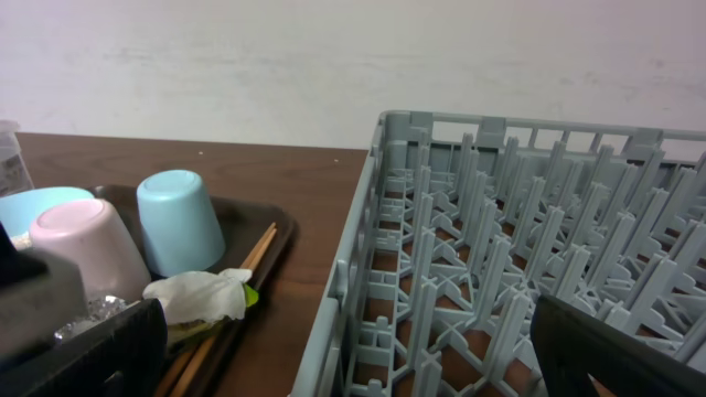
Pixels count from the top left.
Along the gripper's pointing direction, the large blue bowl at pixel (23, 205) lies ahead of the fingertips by 24.2 centimeters.
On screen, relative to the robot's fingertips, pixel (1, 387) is lower.
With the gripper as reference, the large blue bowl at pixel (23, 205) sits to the left.
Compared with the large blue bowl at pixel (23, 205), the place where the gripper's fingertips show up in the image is lower.
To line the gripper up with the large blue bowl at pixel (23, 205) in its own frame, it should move 32.5 centimeters to the left and 8.2 centimeters down.
